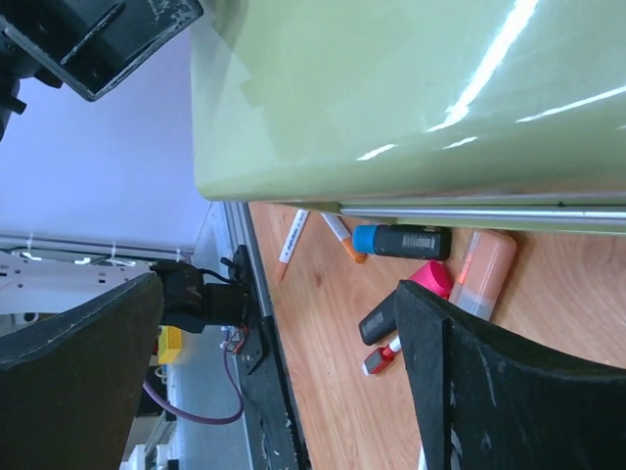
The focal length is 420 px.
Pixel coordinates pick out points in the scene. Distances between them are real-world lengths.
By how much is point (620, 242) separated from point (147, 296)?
0.230 metres

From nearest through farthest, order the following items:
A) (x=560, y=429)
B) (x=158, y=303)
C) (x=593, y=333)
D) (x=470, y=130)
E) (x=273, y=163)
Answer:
(x=560, y=429)
(x=470, y=130)
(x=158, y=303)
(x=273, y=163)
(x=593, y=333)

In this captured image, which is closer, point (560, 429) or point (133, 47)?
point (560, 429)

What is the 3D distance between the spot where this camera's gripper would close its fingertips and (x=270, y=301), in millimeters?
461

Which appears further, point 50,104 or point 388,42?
point 50,104

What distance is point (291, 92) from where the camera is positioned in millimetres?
158

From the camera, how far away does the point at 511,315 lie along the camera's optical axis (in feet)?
0.885

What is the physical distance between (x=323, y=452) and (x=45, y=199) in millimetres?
686

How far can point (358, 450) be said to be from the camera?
15.05 inches

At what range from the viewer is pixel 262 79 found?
0.179 metres

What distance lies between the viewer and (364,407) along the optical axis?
382 mm

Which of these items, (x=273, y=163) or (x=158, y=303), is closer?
(x=158, y=303)

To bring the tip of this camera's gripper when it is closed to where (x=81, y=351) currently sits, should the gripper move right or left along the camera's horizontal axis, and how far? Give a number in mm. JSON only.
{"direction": "left", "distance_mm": 39}

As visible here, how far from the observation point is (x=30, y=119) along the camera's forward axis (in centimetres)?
65.0

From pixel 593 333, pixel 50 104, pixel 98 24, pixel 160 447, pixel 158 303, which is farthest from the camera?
pixel 160 447

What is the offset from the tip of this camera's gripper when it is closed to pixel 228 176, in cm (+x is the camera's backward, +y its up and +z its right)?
(-7.2, 4.8, -3.2)

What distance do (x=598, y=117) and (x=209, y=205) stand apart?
86.9cm

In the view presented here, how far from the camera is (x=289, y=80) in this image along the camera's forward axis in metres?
0.160

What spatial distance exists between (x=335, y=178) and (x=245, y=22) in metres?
0.103

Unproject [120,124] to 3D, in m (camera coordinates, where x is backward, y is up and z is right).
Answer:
(-0.701, 0.189, -0.330)

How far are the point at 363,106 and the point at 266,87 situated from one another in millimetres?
70

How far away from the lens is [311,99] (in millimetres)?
146

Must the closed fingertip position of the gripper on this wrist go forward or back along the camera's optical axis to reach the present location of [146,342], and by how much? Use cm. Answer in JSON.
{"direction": "back", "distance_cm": 1.9}

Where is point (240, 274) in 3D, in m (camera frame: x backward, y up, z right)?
(-0.663, -0.063, -0.116)

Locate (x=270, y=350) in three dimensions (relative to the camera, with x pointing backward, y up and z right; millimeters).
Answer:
(-561, -154, -57)

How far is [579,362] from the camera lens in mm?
76

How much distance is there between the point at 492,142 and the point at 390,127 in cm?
2.9
